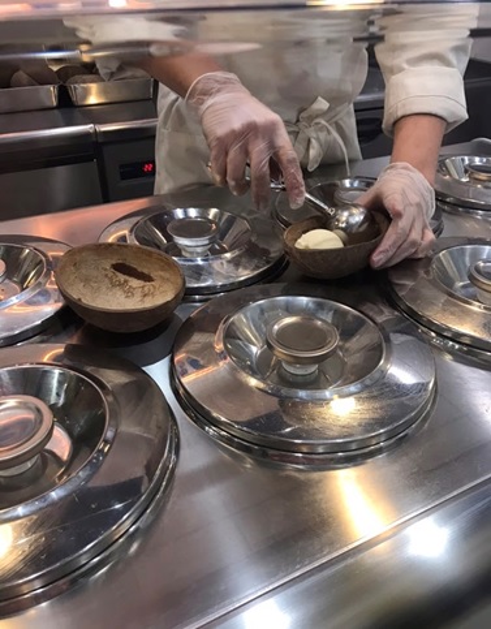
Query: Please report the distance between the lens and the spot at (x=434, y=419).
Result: ~852 mm
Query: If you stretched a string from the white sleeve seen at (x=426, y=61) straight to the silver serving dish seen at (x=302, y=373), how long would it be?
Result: ~527 mm
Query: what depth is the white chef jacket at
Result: ~1235 mm
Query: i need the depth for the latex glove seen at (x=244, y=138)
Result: ~1005 mm
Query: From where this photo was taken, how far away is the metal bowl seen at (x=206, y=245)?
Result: ~1095 mm
